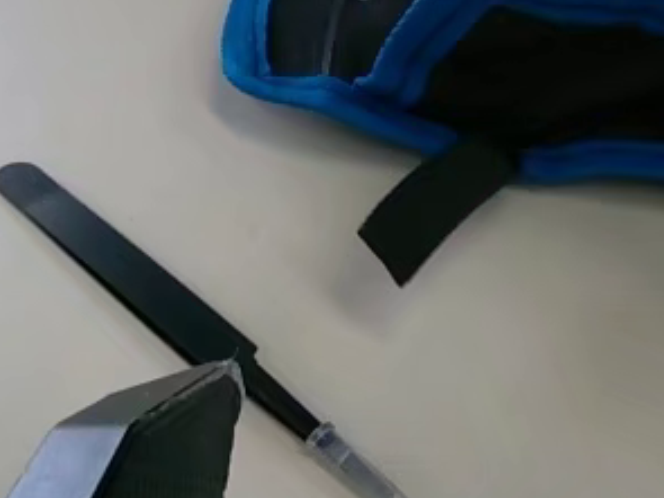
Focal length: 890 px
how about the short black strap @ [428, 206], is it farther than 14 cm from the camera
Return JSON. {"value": true}
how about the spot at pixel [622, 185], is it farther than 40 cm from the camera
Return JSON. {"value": false}
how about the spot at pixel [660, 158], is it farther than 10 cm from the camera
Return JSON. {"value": true}
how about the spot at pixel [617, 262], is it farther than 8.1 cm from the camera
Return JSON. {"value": true}
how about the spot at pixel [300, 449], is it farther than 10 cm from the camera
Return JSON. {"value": true}
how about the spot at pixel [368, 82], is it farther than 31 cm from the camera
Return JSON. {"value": false}
